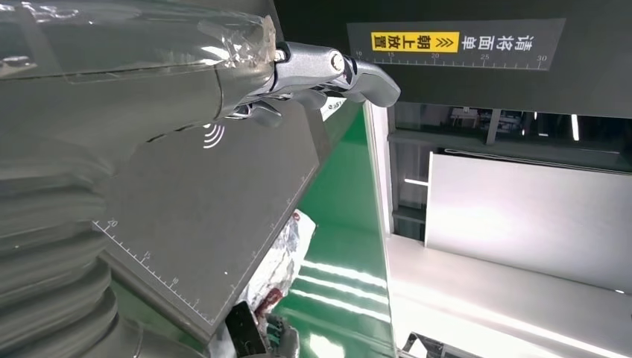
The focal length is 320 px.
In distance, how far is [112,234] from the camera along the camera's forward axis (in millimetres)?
238
